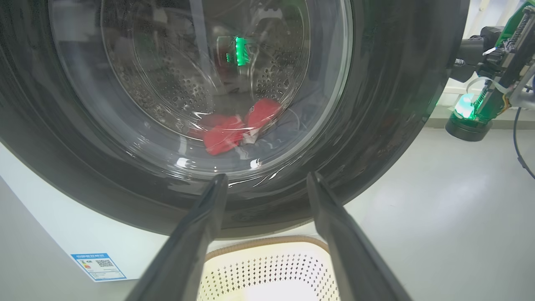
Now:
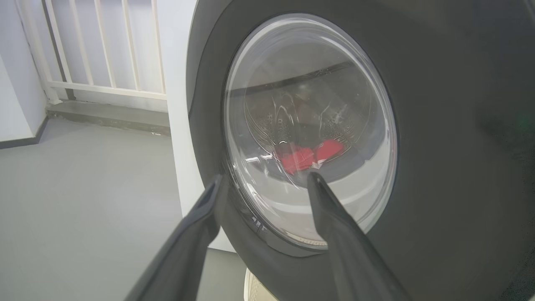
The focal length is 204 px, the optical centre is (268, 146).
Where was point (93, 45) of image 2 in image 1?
out of view
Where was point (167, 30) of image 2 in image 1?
out of view
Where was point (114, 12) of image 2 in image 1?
out of view
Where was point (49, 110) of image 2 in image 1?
out of view
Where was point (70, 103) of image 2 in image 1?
out of view
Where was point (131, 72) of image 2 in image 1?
out of view
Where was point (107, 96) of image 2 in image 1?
out of view
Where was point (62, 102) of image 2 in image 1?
out of view
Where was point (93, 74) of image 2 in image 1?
out of view
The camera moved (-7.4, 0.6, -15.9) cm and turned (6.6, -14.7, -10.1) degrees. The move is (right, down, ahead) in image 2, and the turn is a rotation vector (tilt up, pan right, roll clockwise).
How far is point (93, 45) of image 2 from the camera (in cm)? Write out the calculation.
Match in image 1: out of view, so can't triangulate
Depth by eye ≈ 99.6 cm
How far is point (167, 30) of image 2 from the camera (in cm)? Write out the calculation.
Match in image 1: out of view, so can't triangulate
Depth by eye ≈ 36.5 cm
